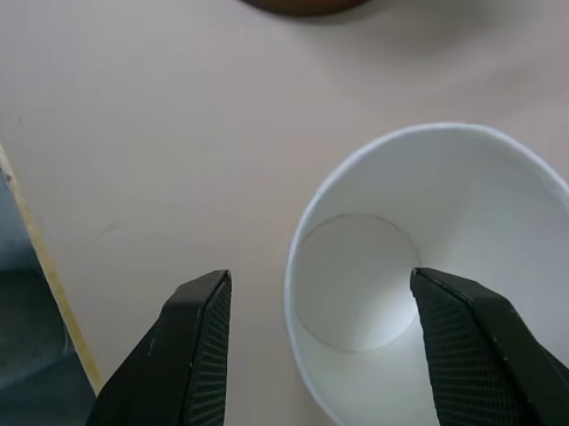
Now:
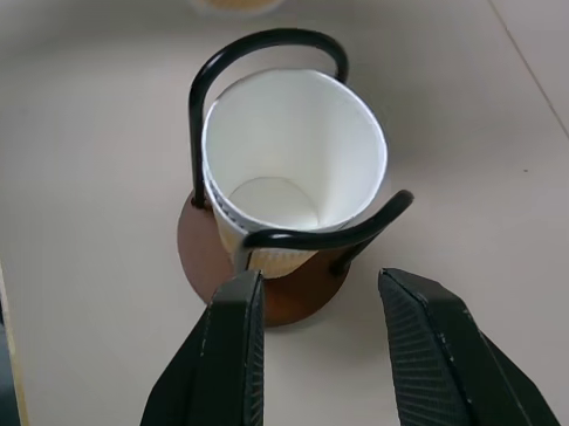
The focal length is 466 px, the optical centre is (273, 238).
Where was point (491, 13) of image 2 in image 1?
out of view
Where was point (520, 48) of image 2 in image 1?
out of view
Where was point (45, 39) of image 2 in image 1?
out of view
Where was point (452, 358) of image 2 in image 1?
on the gripper
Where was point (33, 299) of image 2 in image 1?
out of view
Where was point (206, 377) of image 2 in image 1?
on the gripper
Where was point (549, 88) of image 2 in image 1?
out of view
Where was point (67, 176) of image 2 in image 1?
out of view
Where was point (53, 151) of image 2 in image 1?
out of view
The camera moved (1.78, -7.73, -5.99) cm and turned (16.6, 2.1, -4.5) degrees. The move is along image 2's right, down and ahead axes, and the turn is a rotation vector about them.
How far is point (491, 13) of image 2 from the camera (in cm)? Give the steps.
Same point in image 1: out of view, so can't triangulate
Estimated depth ≈ 37.9 cm
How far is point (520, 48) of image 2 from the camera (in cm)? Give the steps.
Same point in image 1: out of view, so can't triangulate
Estimated depth ≈ 37.1 cm
